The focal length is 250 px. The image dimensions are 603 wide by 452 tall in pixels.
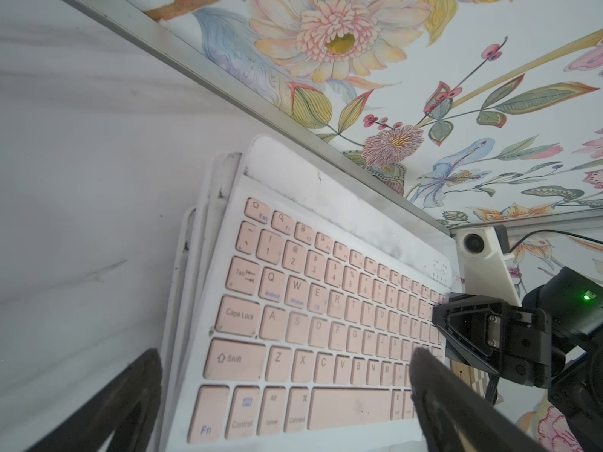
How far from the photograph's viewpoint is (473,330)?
0.260 metres

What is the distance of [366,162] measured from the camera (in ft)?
1.267

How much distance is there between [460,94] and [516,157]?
0.202 m

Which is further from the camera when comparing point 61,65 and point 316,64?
point 316,64

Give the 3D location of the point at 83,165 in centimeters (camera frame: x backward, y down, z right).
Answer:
(-12.2, -2.9, -11.1)

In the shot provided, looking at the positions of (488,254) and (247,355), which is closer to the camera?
(247,355)

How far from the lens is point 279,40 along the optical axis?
204 mm

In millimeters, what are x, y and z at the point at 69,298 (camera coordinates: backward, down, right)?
(-112, 31, -108)

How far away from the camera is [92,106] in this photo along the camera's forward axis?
0.128m

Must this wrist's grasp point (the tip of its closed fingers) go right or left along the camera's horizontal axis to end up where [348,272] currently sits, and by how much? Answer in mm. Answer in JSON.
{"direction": "right", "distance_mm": 36}

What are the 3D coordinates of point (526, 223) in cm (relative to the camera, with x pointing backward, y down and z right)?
(-61.7, -0.6, 51.9)

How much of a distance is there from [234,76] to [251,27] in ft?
0.156

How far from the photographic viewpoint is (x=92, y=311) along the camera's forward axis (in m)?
0.117

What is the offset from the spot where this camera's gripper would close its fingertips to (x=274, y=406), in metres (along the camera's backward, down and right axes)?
(-0.028, 0.033, -0.008)

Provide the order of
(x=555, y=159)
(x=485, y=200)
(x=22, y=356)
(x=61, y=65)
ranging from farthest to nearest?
(x=485, y=200), (x=555, y=159), (x=61, y=65), (x=22, y=356)

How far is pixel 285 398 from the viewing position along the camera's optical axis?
0.128 metres

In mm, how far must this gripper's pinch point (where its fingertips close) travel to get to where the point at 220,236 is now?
58

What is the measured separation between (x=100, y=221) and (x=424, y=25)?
0.262 meters

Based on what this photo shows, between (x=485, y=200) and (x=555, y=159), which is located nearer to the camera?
(x=555, y=159)

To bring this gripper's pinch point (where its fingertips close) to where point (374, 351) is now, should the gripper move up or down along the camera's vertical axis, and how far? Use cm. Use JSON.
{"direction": "down", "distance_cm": 3.3}

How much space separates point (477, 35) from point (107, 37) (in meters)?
0.274

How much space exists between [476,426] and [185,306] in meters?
0.105

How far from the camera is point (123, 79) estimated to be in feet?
0.462

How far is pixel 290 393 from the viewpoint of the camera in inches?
5.14

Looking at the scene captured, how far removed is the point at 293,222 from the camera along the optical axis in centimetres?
14.3

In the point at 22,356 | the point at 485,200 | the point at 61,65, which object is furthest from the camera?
the point at 485,200

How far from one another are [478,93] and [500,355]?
0.247 m
